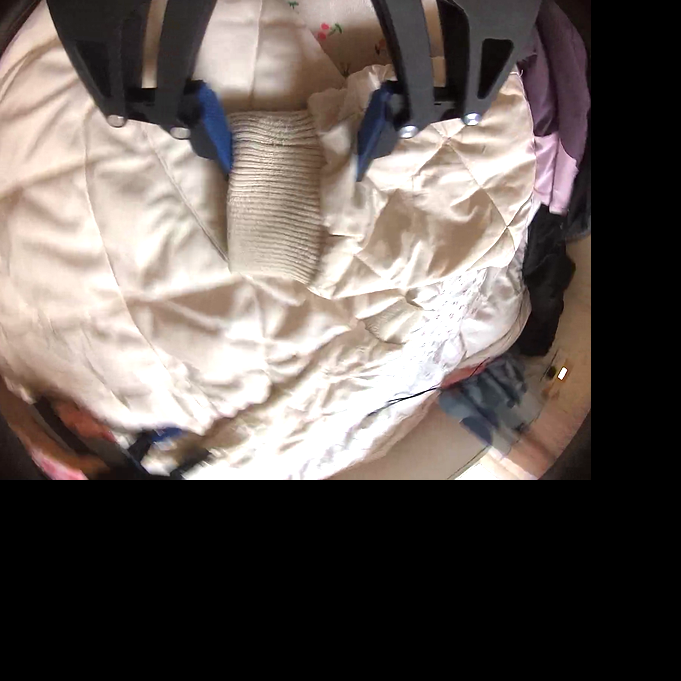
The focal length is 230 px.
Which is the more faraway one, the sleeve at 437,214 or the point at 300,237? The sleeve at 437,214.
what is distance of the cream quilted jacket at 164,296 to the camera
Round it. ~0.13 metres.
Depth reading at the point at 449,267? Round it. ~0.13 metres.
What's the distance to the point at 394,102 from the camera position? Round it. ~0.06 metres.
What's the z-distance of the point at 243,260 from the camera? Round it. ~0.12 metres.
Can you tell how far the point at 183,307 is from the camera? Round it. ~0.13 metres.
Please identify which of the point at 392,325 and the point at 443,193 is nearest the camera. The point at 443,193.
